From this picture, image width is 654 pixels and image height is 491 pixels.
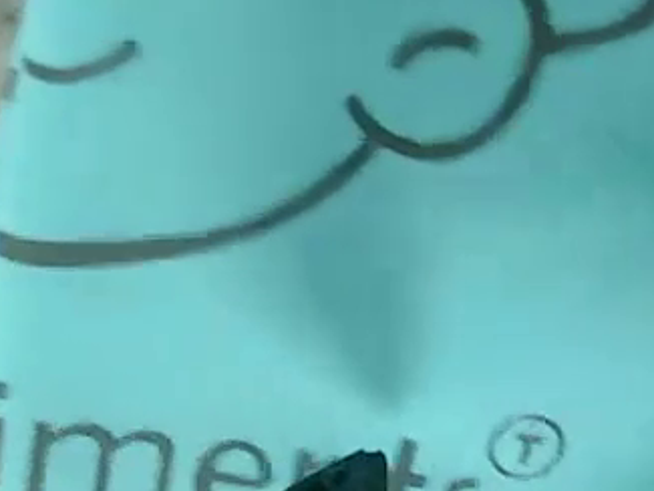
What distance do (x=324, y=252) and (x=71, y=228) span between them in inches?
1.65

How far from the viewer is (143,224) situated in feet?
0.473

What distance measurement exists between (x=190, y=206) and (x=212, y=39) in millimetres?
24

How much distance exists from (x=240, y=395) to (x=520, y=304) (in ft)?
0.153

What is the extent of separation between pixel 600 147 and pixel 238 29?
5.4 cm

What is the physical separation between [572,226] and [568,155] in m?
0.010

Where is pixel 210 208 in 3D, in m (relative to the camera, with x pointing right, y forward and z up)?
(-0.017, 0.140, 0.005)

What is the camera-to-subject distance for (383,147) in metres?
0.134

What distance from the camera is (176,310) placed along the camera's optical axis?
5.71 inches

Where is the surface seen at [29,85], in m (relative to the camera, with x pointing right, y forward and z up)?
(-0.045, 0.149, 0.024)

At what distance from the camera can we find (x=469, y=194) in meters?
0.133

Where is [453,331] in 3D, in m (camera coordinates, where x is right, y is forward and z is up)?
(0.019, 0.138, -0.013)

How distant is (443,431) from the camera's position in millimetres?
142

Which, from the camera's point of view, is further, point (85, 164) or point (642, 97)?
point (85, 164)

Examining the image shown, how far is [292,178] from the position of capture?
0.137 m

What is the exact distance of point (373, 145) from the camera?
0.439 ft

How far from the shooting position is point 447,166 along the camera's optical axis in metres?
0.133

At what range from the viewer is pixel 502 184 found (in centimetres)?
13.2

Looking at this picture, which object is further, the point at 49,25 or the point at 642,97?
the point at 49,25
